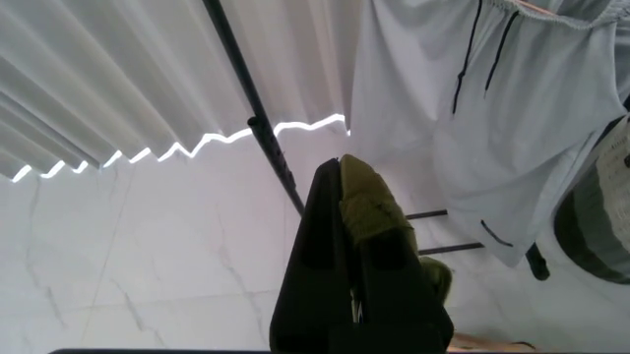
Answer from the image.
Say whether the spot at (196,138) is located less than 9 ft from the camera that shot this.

Yes

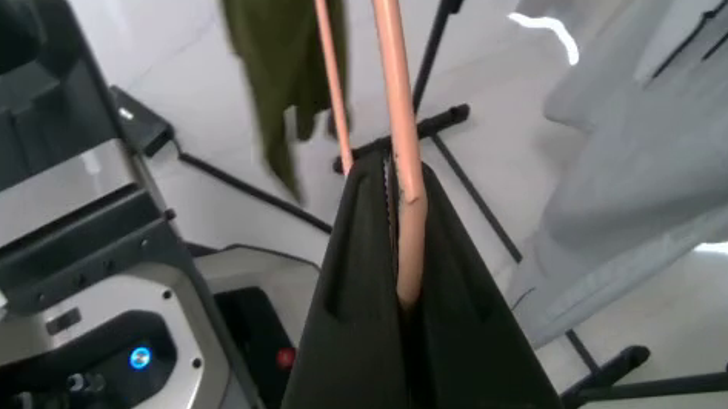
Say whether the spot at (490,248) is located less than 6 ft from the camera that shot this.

Yes

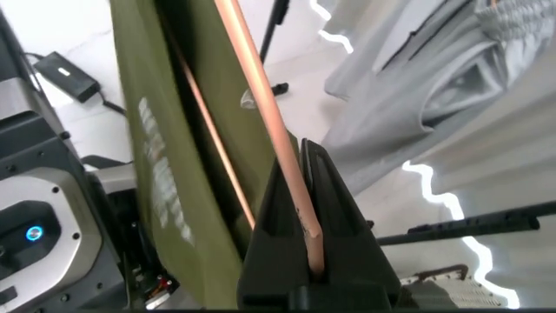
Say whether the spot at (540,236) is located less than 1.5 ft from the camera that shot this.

No

